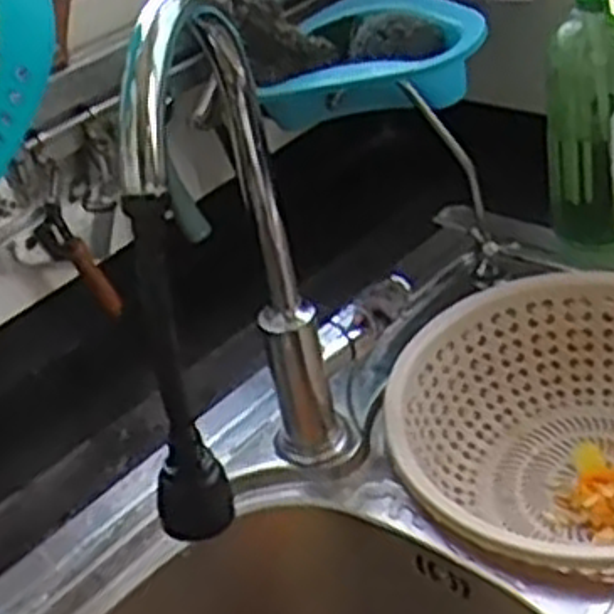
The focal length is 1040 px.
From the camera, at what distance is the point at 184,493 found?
0.555 m

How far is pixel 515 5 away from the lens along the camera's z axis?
101.3 centimetres

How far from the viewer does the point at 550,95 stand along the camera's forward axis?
0.953 m

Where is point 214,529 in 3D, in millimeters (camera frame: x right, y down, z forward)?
(-48, 116, 565)

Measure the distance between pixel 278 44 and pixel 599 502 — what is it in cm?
48.6

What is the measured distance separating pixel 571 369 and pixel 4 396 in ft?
1.698

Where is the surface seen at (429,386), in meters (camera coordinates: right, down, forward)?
(0.106, 0.067, 0.899)

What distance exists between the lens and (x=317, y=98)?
3.089 feet

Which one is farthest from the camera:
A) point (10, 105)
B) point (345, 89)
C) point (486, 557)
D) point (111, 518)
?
point (345, 89)

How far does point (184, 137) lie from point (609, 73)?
0.421m

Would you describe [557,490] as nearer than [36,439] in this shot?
Yes

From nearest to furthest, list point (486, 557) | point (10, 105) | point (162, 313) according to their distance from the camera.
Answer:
point (162, 313)
point (10, 105)
point (486, 557)

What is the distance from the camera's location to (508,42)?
106.6 centimetres

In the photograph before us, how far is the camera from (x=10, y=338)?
3.165ft

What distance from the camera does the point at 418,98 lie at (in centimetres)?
92.7

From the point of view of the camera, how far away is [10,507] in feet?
2.719

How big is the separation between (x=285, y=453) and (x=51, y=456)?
292 millimetres

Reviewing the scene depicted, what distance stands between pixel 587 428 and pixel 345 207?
0.649 metres

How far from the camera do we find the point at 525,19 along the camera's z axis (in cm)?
102.3

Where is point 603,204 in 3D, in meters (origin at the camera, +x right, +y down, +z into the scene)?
(0.282, -0.098, 0.977)

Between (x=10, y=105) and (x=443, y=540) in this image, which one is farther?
(x=443, y=540)

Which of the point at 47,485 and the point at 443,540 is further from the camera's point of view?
the point at 47,485

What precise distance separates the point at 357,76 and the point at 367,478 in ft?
1.134
